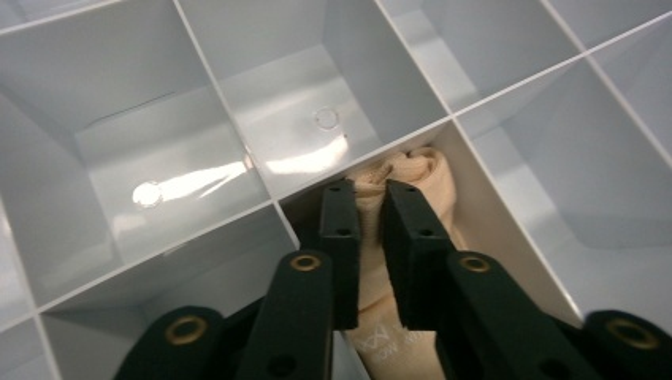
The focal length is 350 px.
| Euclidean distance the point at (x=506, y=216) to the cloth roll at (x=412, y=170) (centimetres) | 3 |
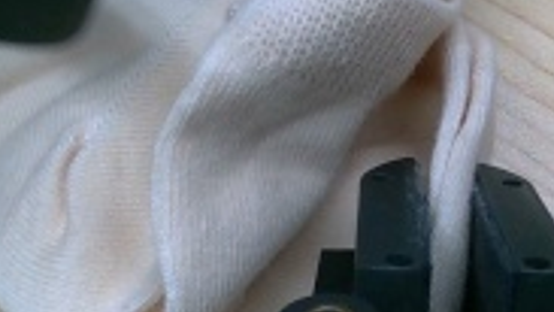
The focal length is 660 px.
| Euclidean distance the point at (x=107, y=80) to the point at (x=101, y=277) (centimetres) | 3 |
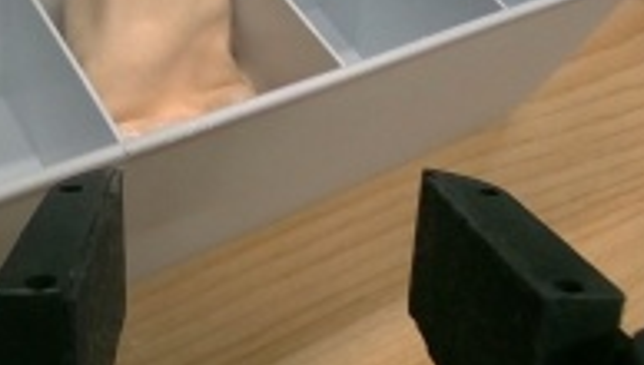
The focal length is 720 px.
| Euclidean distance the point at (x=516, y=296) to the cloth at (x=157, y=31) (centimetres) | 13 |
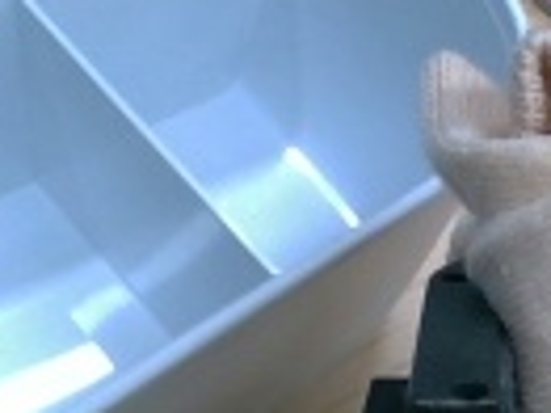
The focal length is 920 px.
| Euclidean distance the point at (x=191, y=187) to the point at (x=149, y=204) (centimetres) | 2 |
